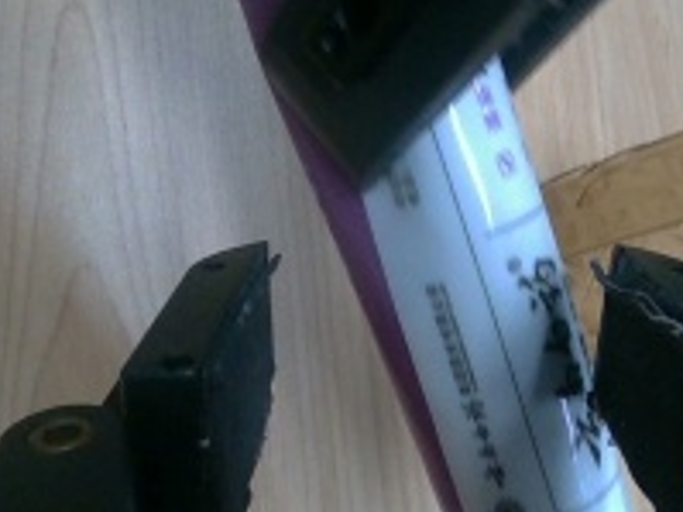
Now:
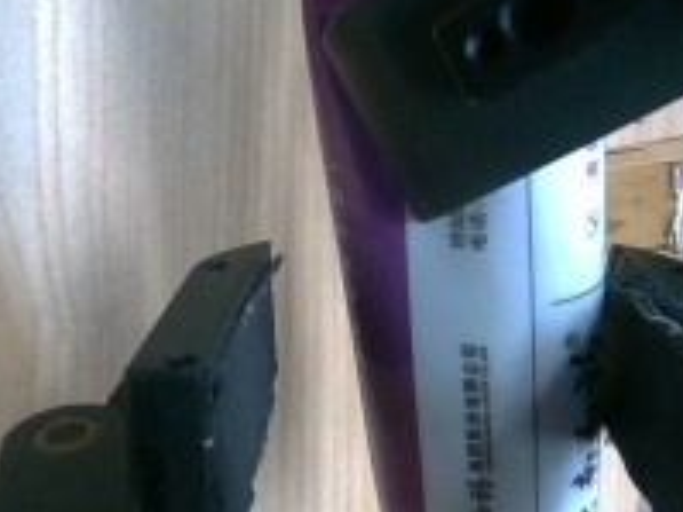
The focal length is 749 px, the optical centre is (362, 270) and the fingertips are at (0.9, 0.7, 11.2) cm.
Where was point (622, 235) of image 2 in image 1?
[650, 209]
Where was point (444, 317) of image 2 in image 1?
[405, 267]
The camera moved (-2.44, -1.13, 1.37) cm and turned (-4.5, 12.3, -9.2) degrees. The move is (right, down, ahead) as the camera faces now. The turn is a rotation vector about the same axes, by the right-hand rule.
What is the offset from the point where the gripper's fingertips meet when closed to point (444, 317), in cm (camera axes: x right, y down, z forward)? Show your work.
In image 1: (405, 267)
Lens distortion: small
Without the rotation = (405, 267) rotated by (4.5, -12.3, 9.2) degrees = (248, 202)
Shift in x = 248 - 444 = -196 px
Pixels from centre = 248 - 362 = -114 px
Depth = (focal length * move right - pixels from centre * move ahead) / shift = (749 * (-2.44) - (-114) * 1.37) / (-196) = (-1827.56 - (-156.18)) / (-196) = -1671.38 / (-196) = 8.5 cm
Right of the camera = (x - centre x) * depth / focal length = (444 - 362) * 8.5 / 749 = 0.9 cm
Down from the camera = (y - centre y) * depth / focal length = (317 - 270) * 8.5 / 749 = 0.5 cm
From the fingertips = (right, down, depth) - fingertips = (0.9, 0.5, 8.5) - (0.9, 0.7, 11.2) = (0.0, -0.2, -2.7) cm
Would the fingertips close on that exact spot? maybe
